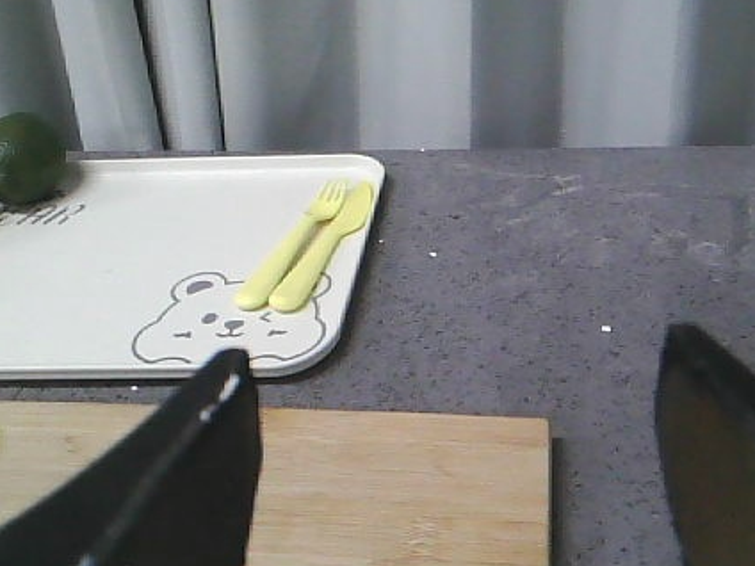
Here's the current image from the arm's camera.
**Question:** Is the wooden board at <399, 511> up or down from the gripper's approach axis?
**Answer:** down

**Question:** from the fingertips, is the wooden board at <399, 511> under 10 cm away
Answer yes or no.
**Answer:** no

